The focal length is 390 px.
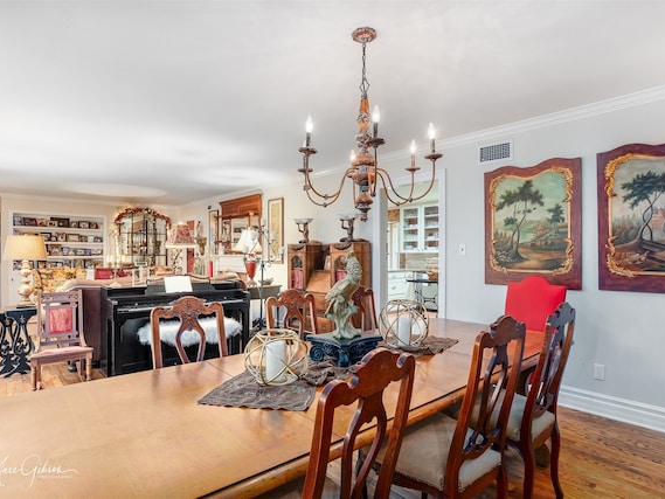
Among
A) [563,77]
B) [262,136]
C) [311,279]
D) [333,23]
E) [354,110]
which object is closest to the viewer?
[333,23]

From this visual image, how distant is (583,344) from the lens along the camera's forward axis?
3.15 meters

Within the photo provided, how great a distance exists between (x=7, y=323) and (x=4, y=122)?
2049 mm

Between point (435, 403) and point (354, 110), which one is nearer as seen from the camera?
point (435, 403)

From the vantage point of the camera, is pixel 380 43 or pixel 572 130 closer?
pixel 380 43

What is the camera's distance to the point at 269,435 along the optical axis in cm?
110

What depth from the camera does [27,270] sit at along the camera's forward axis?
4446 millimetres

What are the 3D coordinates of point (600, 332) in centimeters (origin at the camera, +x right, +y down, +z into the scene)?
(211, 65, 308)

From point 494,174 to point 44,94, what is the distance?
12.2ft

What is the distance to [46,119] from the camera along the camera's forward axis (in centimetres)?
338

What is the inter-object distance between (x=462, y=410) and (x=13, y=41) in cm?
286

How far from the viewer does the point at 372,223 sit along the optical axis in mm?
4861

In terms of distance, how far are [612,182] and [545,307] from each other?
1156mm

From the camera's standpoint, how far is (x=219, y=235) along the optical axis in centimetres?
762

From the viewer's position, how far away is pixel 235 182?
6304mm

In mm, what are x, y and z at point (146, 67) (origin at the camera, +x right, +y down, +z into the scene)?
(-1153, -1132, 2437)

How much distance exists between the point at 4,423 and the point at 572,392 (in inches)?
143

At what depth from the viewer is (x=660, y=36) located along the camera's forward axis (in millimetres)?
2115

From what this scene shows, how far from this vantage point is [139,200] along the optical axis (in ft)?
28.6

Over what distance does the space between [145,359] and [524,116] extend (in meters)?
4.15

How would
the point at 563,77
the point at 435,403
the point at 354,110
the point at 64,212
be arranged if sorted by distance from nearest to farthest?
the point at 435,403
the point at 563,77
the point at 354,110
the point at 64,212

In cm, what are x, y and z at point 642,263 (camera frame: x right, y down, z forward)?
(227, 10, 286)

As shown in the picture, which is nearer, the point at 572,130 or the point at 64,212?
the point at 572,130
